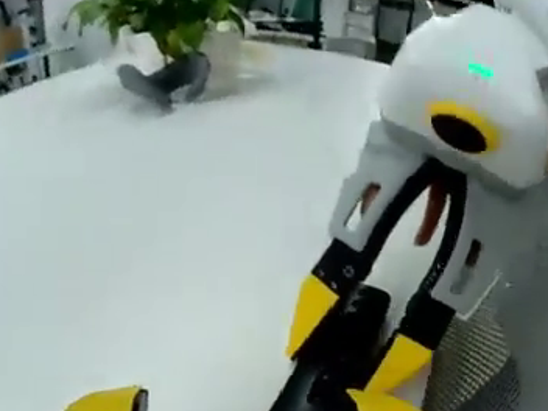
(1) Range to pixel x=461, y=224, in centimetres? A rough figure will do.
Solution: The camera is 13 cm from pixel x=461, y=224.
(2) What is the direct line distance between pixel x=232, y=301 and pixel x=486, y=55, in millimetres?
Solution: My estimate is 193 mm.
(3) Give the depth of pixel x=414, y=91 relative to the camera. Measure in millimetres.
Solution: 100 mm, roughly.
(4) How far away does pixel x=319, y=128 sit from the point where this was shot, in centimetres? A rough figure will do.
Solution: About 48 cm from the camera.
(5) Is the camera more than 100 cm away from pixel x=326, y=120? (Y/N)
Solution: N
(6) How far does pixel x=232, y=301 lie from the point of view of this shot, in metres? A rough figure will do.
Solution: Depth: 0.21 m.
